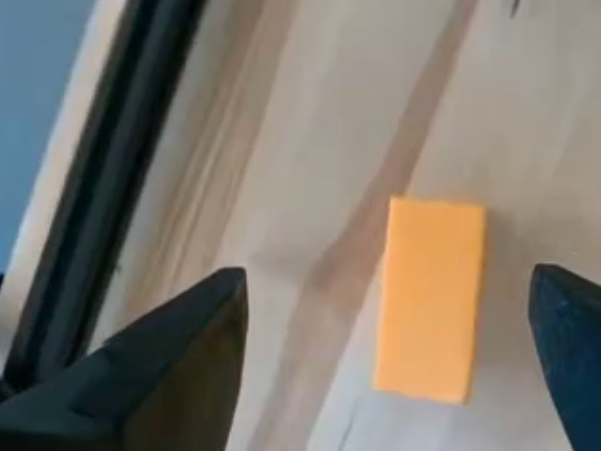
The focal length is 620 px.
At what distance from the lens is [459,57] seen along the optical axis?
20.4 centimetres

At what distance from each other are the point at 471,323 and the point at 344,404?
0.064 m

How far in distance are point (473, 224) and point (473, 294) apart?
21 millimetres

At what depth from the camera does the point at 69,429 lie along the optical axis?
0.058 meters

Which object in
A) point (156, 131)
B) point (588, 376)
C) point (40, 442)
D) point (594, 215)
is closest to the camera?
point (40, 442)

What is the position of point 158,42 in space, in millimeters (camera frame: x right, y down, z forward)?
(-50, -65, 218)

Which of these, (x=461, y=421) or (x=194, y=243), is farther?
(x=194, y=243)

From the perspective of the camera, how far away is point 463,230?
0.180m

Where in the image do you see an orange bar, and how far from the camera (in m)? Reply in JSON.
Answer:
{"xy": [431, 296], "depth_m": 0.184}

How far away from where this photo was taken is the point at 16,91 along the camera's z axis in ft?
4.165

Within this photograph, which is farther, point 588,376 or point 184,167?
point 184,167

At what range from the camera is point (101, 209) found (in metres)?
0.232

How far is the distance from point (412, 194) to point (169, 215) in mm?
92

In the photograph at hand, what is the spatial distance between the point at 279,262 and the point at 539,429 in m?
0.105

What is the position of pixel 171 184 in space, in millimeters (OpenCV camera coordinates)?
(-48, -16, 236)

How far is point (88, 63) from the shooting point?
0.227 meters

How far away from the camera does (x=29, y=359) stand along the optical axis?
0.787ft

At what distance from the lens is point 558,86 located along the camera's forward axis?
19.6 cm
